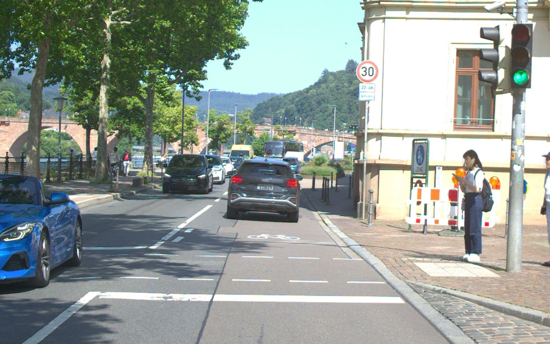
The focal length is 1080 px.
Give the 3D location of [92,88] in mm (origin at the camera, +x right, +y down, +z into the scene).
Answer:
(-10899, -4918, 64450)

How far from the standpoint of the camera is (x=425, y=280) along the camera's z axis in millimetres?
13560

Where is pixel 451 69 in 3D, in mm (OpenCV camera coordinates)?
(4597, -2646, 28164)

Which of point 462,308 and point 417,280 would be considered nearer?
point 462,308

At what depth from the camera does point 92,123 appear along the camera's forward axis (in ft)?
244

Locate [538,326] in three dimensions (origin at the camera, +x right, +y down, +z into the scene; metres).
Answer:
(2.36, 1.38, 9.70)

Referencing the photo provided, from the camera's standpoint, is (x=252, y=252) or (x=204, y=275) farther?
(x=252, y=252)

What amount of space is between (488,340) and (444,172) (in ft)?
63.1

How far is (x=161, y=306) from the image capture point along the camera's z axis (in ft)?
36.0

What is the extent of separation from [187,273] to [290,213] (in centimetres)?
1201

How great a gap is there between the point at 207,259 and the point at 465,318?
6338 mm

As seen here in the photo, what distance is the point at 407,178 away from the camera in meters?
28.3

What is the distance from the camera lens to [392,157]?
2835cm

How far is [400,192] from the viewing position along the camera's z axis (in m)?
28.3

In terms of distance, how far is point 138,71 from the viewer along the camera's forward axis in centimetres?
5150

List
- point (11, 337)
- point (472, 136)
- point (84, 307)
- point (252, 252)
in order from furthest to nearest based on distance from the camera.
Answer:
point (472, 136) → point (252, 252) → point (84, 307) → point (11, 337)

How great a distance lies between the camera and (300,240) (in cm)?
2027

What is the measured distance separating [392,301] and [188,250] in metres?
6.24

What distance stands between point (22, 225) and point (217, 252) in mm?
5616

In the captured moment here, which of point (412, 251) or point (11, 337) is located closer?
point (11, 337)

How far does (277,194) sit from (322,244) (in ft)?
19.8

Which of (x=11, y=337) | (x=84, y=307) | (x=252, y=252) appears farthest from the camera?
(x=252, y=252)

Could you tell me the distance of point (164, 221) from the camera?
25230mm
